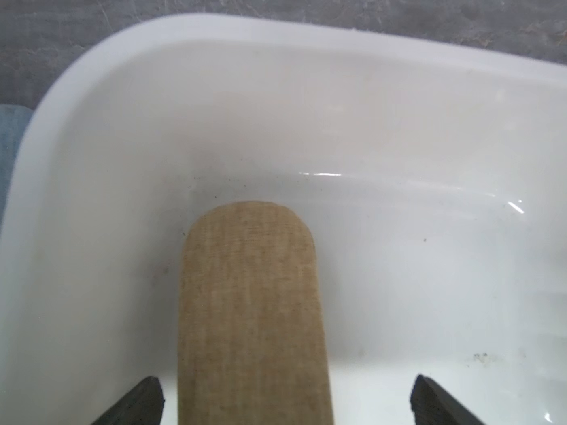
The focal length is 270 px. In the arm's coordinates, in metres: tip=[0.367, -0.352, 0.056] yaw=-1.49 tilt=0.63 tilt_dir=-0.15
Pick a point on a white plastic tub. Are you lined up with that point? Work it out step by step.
White plastic tub: at (475, 175)
Spot straight below the gripper: (274, 351)
Gap right in the image: about 0.108 m
Gap up in the image: about 0.088 m
Image right, in the arm's axes = (cos(yaw), sin(yaw)) = (cos(-1.49), sin(-1.49)) = (0.081, -0.997)
Image up, in the arm's axes = (-sin(yaw), cos(yaw)) = (0.997, 0.081)
Move = gap right * image right + gap up * image up = 0.108 * (0.081, -0.997) + 0.088 * (0.997, 0.081) = (0.096, -0.101) m
New position = tip + move = (0.367, -0.352) + (0.096, -0.101) = (0.463, -0.453) m
Distance to move = sqrt(0.096^2 + (-0.101)^2) = 0.139 m
Lined up (within 0.02 m)? 0.139 >= 0.02, so no
